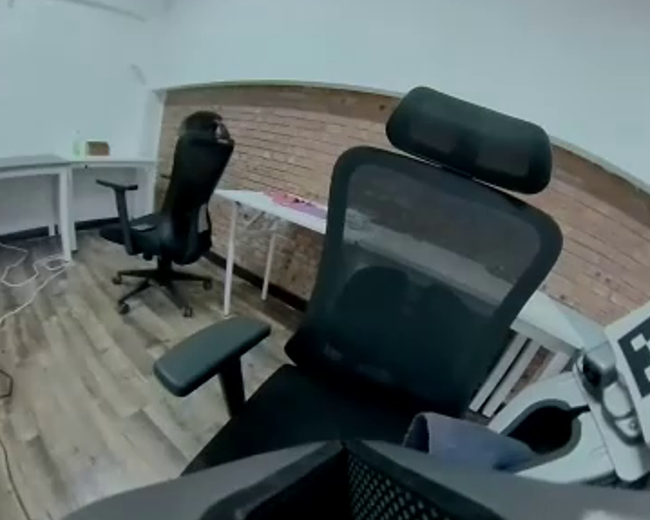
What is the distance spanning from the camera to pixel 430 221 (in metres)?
0.551

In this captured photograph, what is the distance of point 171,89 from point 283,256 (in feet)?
6.514

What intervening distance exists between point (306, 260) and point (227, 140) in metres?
0.852

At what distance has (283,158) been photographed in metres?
1.781

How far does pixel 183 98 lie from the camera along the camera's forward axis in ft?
7.444

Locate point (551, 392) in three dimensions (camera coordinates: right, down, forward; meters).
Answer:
(0.180, 0.098, 0.159)

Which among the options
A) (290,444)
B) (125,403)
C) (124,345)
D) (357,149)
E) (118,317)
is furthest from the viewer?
(118,317)

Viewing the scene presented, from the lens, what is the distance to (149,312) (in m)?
1.428

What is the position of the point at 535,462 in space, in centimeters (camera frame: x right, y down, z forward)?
(14.7, 13.5, 12.5)

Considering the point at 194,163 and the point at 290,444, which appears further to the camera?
the point at 194,163

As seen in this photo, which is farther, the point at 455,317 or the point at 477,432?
the point at 455,317

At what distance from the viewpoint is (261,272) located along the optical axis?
2017 millimetres

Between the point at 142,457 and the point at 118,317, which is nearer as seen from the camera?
the point at 142,457

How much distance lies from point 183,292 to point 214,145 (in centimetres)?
97.2

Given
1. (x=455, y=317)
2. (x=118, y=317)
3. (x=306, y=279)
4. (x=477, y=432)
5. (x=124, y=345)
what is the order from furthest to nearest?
(x=306, y=279) > (x=118, y=317) > (x=124, y=345) > (x=455, y=317) > (x=477, y=432)

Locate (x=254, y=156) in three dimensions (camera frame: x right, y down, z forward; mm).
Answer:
(-499, -744, 1911)

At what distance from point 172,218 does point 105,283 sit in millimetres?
833

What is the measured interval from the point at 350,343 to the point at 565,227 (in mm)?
1186

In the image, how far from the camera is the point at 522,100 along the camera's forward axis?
965 mm

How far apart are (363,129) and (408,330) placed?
1.276 meters

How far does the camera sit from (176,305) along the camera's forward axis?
1.566 m

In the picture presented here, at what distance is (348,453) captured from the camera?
86 millimetres

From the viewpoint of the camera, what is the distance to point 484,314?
512 millimetres
